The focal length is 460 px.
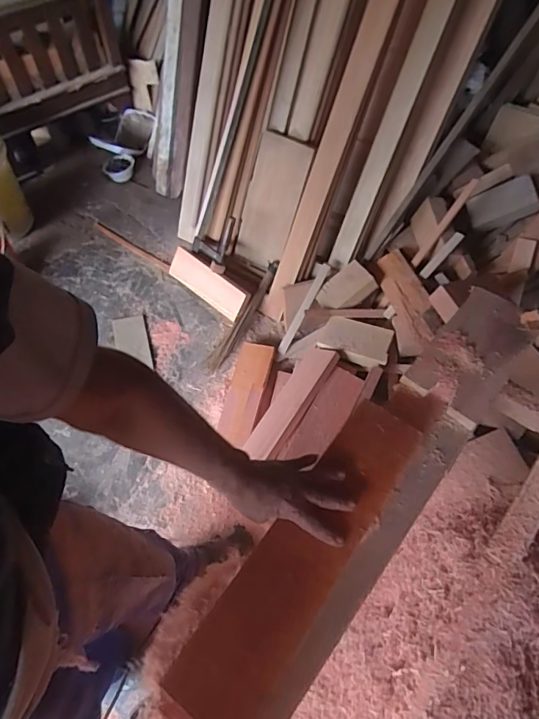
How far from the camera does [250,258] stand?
1.673m

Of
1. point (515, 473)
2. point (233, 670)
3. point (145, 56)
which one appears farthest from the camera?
point (145, 56)

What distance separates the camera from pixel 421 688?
776mm

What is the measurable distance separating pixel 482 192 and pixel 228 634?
160.9cm

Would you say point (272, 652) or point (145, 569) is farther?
point (145, 569)

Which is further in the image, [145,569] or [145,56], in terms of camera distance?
[145,56]

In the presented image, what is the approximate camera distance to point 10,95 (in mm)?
1743

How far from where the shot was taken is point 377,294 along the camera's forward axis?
1538mm

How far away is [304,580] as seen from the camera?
587 millimetres

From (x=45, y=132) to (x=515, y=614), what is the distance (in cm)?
236.6

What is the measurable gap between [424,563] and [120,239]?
156.2 cm

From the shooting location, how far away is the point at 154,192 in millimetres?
1962

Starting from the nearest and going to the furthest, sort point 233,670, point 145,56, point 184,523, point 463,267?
1. point 233,670
2. point 184,523
3. point 463,267
4. point 145,56

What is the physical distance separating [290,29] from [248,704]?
5.822ft

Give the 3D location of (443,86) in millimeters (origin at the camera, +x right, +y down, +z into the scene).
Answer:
(556, -875, 1471)

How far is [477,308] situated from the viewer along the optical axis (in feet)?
2.810

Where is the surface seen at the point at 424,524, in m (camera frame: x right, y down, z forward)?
(0.403, 0.428, 1.180)

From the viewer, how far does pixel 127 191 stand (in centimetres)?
195.8

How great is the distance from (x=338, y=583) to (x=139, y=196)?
1.780 meters

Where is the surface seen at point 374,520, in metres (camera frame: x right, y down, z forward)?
(0.153, 0.234, 0.663)

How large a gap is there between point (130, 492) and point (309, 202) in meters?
1.079

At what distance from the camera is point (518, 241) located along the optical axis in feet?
4.902
